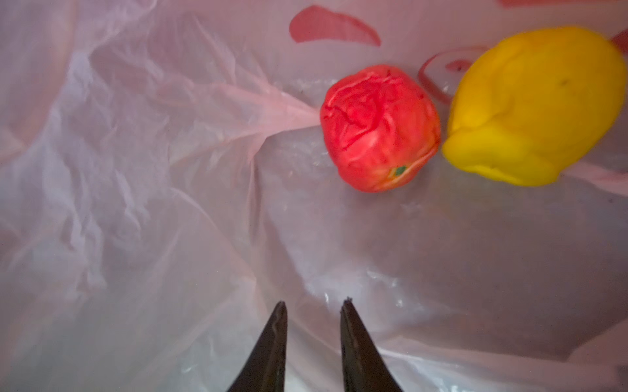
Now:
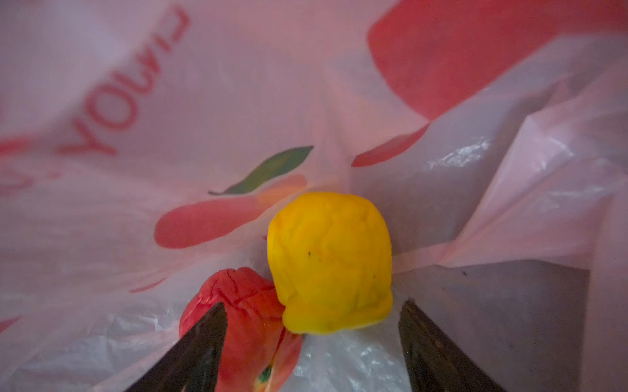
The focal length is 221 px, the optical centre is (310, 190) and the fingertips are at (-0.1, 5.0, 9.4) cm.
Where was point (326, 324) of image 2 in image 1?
[525, 155]
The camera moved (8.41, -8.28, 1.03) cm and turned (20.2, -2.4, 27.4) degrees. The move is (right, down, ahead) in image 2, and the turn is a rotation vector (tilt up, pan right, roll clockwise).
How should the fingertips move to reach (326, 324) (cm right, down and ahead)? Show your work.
Match in image 1: (525, 155)
Lens distortion: small
Without the rotation = (525, 155) rotated by (-20.2, 2.4, -27.4) degrees = (506, 136)
Disparity in y = 136 − 324 = -188 px
Pixels from centre = 136 − 190 = -54 px
Depth = (focal length × move down − pixels from centre × move ahead) ÷ disparity = (221 × (-8.28) − (-54) × 1.03) ÷ (-188) = (-1829.88 − (-55.62)) ÷ (-188) = -1774.26 ÷ (-188) = 9.4 cm
Right of the camera ≈ 0.7 cm
Down from the camera ≈ 5.4 cm
From the fingertips = (right, down, depth) − fingertips = (0.7, 5.4, 9.4) − (-0.1, 5.0, 9.4) = (0.8, 0.4, 0.0) cm
Would closing now pinch that exact spot? yes
